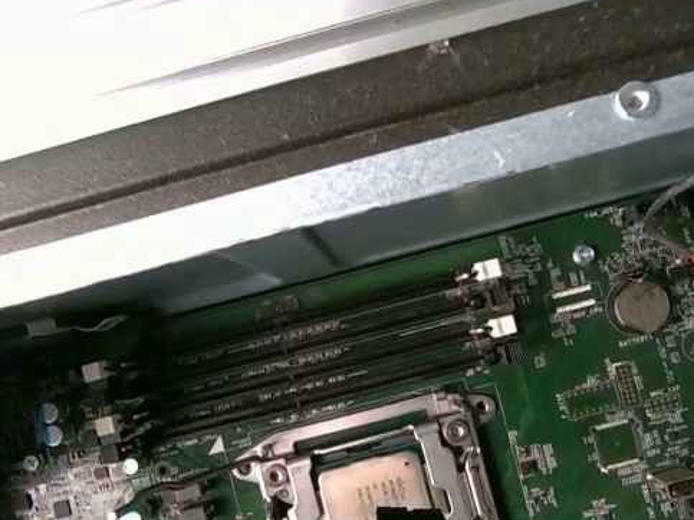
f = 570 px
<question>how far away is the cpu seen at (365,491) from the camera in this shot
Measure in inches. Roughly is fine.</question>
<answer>8 in</answer>
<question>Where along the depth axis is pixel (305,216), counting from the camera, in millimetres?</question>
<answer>73 mm</answer>
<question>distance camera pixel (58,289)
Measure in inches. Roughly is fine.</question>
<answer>3 in</answer>
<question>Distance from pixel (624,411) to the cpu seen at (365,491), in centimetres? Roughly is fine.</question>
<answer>10 cm</answer>
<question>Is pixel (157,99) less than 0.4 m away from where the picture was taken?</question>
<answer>Yes</answer>
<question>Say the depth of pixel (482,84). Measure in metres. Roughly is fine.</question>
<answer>0.07 m</answer>
